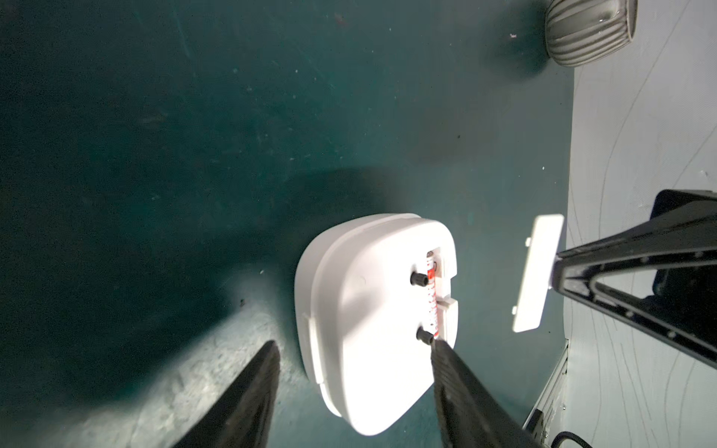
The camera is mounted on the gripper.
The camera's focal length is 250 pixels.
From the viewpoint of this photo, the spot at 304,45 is 12 cm away.
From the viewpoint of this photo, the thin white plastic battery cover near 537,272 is 12 cm away.
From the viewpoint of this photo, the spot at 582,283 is 12 cm away.
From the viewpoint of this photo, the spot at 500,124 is 26 cm away.
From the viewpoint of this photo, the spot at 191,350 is 10 cm away.
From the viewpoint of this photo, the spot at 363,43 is 14 cm away.
